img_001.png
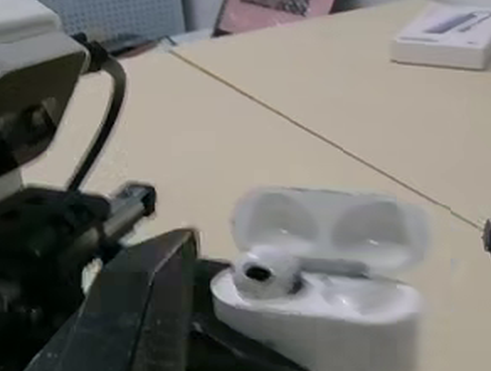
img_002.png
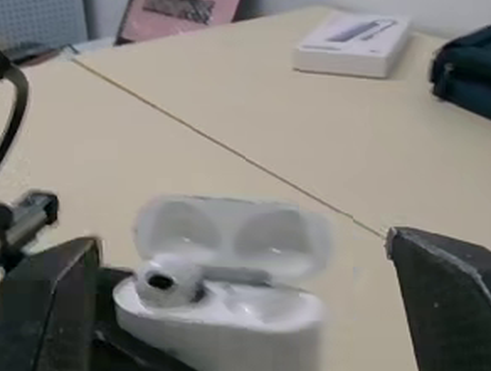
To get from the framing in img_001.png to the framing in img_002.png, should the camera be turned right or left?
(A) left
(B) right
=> B
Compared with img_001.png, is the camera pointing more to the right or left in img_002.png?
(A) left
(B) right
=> B
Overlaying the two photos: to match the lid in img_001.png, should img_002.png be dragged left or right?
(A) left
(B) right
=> B
